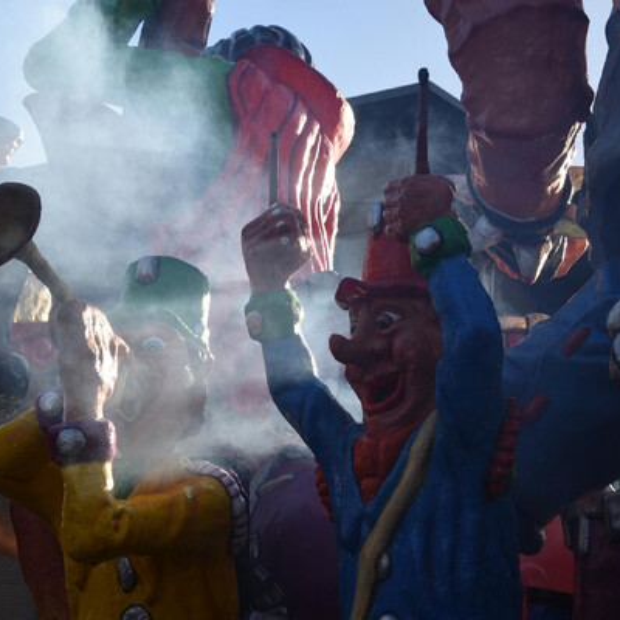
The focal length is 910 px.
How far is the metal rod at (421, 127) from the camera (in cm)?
264.3
